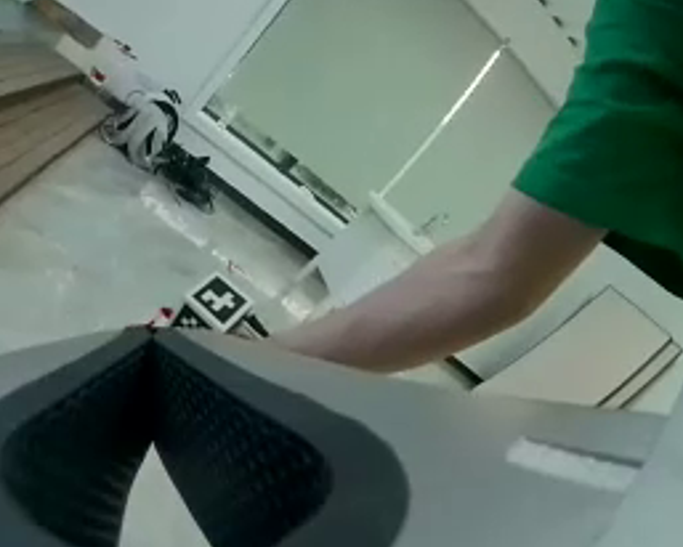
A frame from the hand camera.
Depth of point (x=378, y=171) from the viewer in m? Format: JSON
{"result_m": 3.69}

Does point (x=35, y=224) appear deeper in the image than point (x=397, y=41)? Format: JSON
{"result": false}

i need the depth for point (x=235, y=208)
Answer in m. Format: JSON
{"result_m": 3.13}

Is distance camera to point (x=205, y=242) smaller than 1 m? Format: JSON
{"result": false}

